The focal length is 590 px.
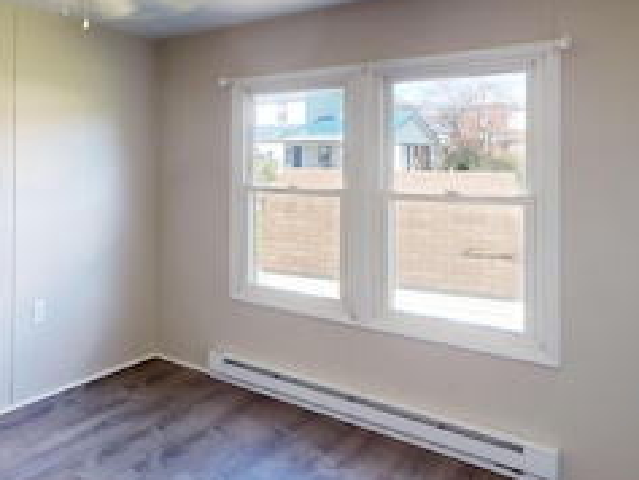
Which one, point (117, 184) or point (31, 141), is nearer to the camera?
point (31, 141)

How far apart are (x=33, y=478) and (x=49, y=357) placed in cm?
94

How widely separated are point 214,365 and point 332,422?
848mm

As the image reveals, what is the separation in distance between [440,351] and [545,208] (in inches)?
33.2

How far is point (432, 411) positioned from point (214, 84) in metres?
2.20

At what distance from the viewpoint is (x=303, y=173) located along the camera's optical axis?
366 cm

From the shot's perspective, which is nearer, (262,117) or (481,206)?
(481,206)

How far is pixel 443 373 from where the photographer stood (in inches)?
129

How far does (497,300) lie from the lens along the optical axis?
3.22 meters

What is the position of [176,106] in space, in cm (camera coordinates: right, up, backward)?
(-100, 92, -389)

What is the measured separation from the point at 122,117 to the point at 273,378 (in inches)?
74.0

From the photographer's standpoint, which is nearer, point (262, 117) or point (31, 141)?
point (31, 141)

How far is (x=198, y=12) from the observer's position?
10.6 ft

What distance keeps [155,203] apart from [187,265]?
1.62 ft

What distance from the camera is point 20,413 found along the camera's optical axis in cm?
308

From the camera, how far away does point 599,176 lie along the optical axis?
114 inches

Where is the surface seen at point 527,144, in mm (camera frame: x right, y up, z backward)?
(860, 464, -3042)

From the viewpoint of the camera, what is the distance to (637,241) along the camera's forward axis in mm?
2858

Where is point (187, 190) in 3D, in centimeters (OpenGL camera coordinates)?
(-93, 34, -395)

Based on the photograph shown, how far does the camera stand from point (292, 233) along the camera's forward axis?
3723 millimetres

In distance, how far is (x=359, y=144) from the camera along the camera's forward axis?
3.38 metres
